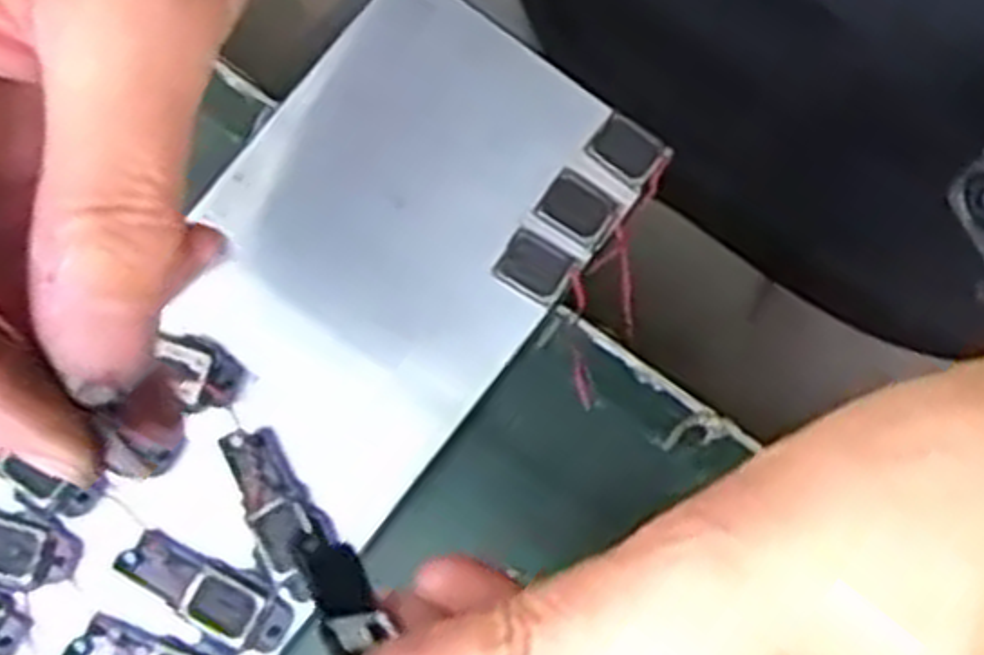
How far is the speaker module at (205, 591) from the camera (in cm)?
28.5
